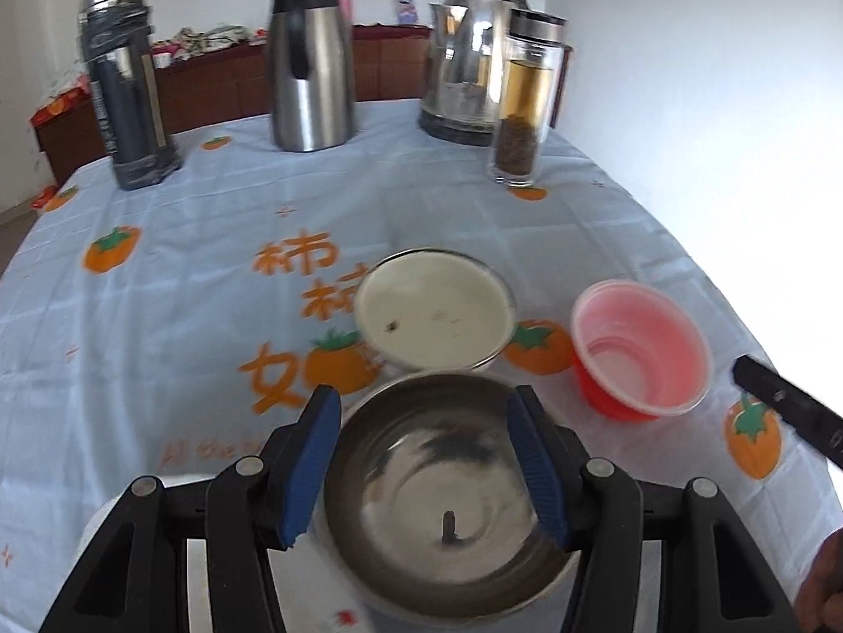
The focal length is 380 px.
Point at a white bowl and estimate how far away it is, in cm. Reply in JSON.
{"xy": [433, 309], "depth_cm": 29.9}
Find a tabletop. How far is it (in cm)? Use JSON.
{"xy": [173, 303], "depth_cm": 28.9}
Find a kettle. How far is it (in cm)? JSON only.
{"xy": [467, 64], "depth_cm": 46.5}
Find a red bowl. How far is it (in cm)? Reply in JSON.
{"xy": [641, 358], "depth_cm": 26.7}
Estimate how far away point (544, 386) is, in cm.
25.4
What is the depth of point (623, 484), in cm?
6.6
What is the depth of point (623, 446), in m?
0.221
